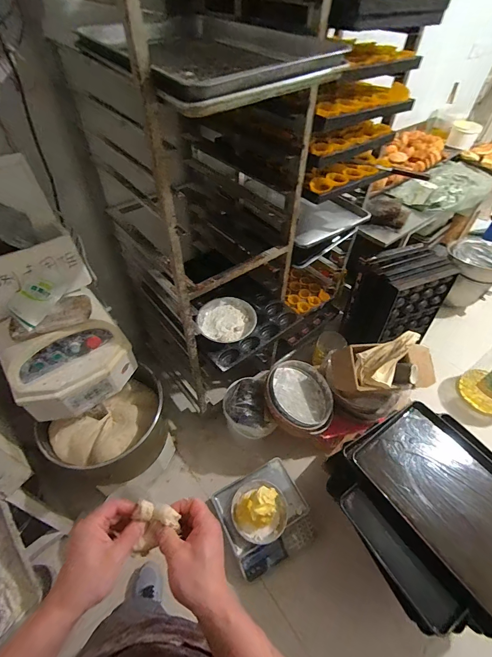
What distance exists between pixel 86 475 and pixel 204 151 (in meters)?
1.41

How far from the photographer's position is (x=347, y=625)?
3.838ft

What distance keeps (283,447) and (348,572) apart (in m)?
0.55

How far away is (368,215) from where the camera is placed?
1278 millimetres

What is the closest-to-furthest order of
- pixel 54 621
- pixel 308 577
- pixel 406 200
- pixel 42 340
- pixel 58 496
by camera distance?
pixel 54 621 < pixel 42 340 < pixel 58 496 < pixel 308 577 < pixel 406 200

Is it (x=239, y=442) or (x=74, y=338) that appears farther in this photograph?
(x=239, y=442)

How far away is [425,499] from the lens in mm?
1060

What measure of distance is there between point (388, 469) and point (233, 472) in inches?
30.57

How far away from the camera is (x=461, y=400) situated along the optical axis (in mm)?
1724

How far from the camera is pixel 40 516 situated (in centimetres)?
111.8

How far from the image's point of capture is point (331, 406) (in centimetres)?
139.2

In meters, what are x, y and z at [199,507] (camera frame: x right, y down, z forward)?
(-0.065, 0.250, 0.434)

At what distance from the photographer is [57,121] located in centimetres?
100.2

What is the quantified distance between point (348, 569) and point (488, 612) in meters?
0.52

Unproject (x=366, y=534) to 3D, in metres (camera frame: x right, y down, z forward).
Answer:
(0.407, 0.692, 1.047)

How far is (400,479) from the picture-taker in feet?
3.60

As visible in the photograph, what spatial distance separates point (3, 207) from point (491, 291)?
8.467 ft

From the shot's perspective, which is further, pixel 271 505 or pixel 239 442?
pixel 239 442

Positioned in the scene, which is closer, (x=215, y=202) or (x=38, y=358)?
(x=38, y=358)

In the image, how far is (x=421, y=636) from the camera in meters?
1.06

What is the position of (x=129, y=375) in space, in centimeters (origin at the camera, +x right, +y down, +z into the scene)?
(-40.5, 16.5, 108.0)

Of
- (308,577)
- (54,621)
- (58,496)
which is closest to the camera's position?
(54,621)

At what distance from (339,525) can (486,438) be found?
106.6 cm
